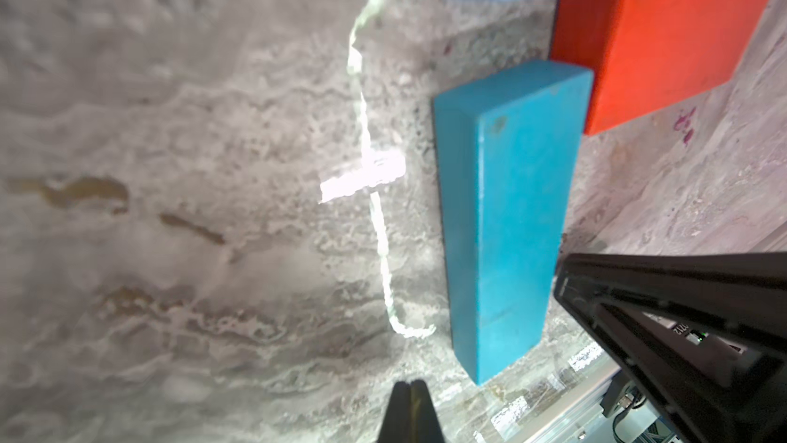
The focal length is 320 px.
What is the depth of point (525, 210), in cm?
7.2
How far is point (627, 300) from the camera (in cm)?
10.5
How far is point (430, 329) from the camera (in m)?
0.10
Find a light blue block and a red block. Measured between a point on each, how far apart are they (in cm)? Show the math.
Light blue block: pixel (509, 120), depth ≈ 5.7 cm
Red block: pixel (660, 28), depth ≈ 6.5 cm
Difference in the image plane ≈ 3.9 cm
Depth difference = 6.5 - 5.7 = 0.8 cm
Distance = √(difference in the image plane² + depth difference²) = √(3.9² + 0.8²) = 4.0 cm
